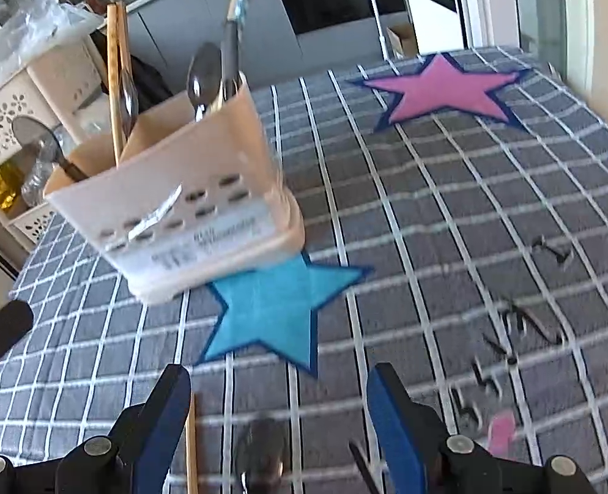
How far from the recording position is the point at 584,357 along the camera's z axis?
6.62 inches

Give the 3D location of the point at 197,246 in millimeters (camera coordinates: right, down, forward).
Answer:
(-77, -1, 266)

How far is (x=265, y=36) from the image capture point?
66.82 inches

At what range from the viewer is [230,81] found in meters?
0.236

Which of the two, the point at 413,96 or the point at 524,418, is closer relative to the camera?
the point at 524,418

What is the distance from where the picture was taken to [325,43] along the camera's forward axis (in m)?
1.741

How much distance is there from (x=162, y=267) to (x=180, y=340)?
0.189ft

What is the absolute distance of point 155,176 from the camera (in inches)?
8.50

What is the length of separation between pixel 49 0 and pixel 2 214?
21.52 inches

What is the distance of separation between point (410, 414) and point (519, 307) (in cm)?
15.9

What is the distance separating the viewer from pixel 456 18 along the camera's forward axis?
0.843 metres

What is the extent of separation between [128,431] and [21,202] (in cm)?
100.6

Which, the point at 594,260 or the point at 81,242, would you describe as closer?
the point at 594,260

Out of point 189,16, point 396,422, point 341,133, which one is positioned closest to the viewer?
point 396,422

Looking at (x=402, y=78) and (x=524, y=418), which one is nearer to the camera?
(x=524, y=418)

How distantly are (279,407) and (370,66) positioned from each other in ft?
1.552

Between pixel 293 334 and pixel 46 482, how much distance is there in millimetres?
192

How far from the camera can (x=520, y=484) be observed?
6.2 centimetres

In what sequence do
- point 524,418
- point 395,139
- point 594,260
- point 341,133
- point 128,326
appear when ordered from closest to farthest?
point 524,418 → point 594,260 → point 128,326 → point 395,139 → point 341,133

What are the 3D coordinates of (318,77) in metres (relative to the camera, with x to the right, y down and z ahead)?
(0.025, -0.249, 0.515)

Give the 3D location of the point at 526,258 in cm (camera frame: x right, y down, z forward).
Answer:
(15.3, 0.5, 22.5)

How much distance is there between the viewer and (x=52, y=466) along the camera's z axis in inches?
2.42

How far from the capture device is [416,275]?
245 millimetres
